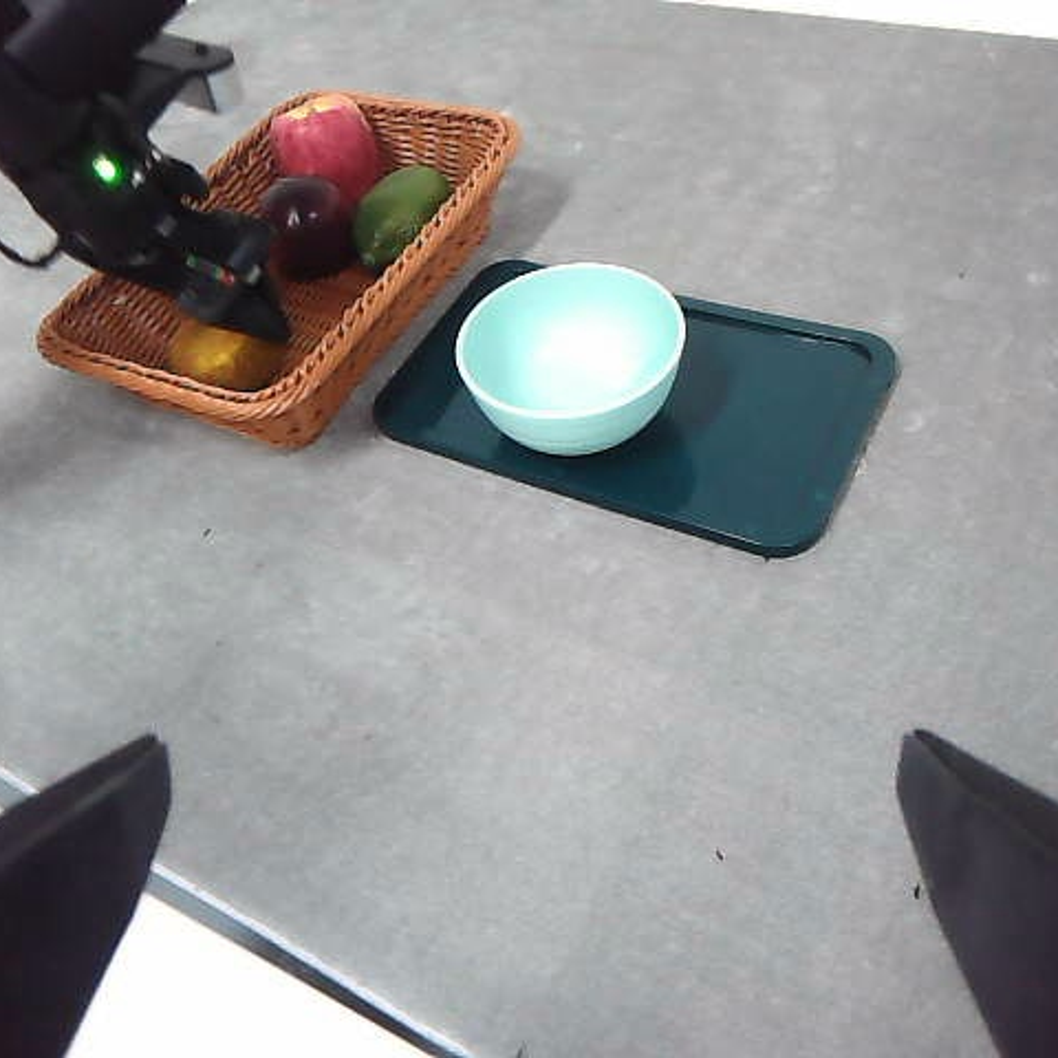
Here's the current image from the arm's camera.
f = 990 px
Q: How do I get the red apple located at (322,137) to the location of the teal bowl located at (571,351)? Answer in camera directions: left/right, up/down, forward/back.
A: right: 15.9 cm, down: 15.4 cm and back: 8.4 cm
Q: In relation to the teal bowl located at (571,351), is the green fruit located at (400,203) right or left in the image?
A: left
Q: The teal bowl located at (571,351): which way does the wicker basket located at (111,329) have to move to get there, right or left?
A: right
Q: Do you think the red apple is too wide for the gripper fingers if they open to 2.6 cm?
A: yep
Q: Considering only the vertical axis of the image, is the wicker basket located at (111,329) down or up from the red apple?
A: down
